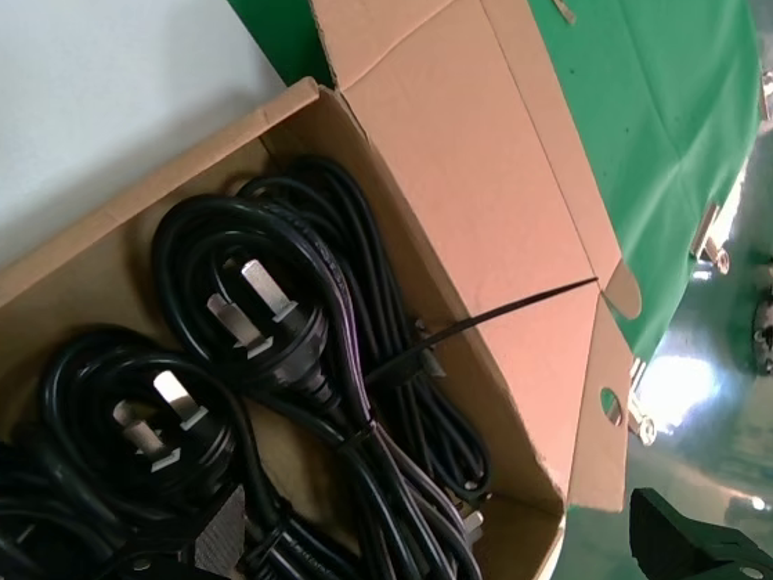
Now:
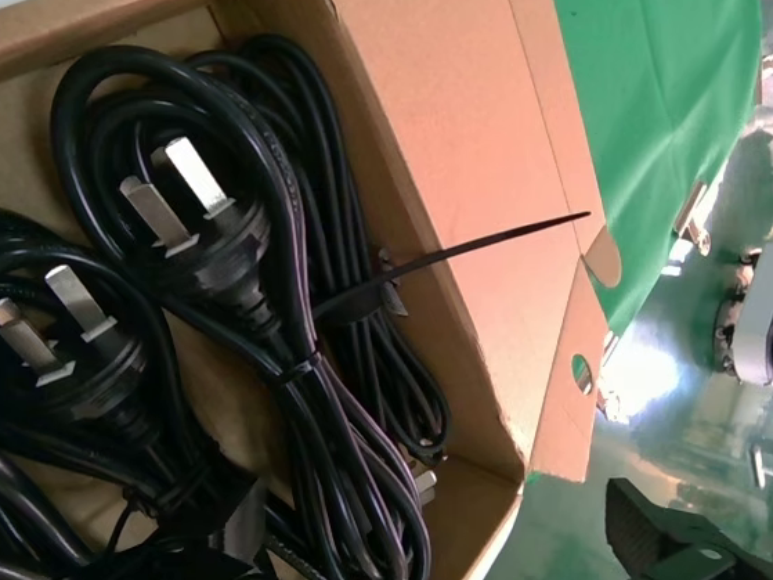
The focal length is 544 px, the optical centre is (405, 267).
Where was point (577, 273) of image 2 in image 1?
[598, 310]
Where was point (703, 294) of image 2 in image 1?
[736, 296]
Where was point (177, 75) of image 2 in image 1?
[244, 211]
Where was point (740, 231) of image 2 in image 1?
[768, 230]
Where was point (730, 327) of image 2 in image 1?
[769, 328]
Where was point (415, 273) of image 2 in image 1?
[449, 339]
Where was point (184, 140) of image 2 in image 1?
[255, 262]
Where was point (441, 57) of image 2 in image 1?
[456, 145]
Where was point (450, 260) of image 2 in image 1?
[478, 326]
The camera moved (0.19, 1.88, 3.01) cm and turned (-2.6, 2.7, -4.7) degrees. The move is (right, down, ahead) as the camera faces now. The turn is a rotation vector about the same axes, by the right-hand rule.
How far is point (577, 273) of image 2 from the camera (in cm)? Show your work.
Match in image 1: (598, 310)
Lens distortion: small
Corrected for the turn = (598, 310) rotated by (2.6, -2.7, 4.7) degrees = (566, 299)
Parallax in y = 299 - 273 = 26 px
Pixels from centre = 299 - 267 = 32 px
Depth = (focal length · move down - pixels from centre · move ahead) / parallax = (544 · 1.88 - 32 · 3.01) / 26 = (1022.72 - 96.32) / 26 = 926.4 / 26 = 35.6 cm
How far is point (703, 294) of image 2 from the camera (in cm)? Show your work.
Match in image 1: (736, 296)
Lens distortion: small
Corrected for the turn = (736, 296) rotated by (2.6, -2.7, 4.7) degrees = (699, 296)
Parallax in x = 699 - 703 = -4 px, too small to triangulate
Estimated depth ≈ 303.6 cm
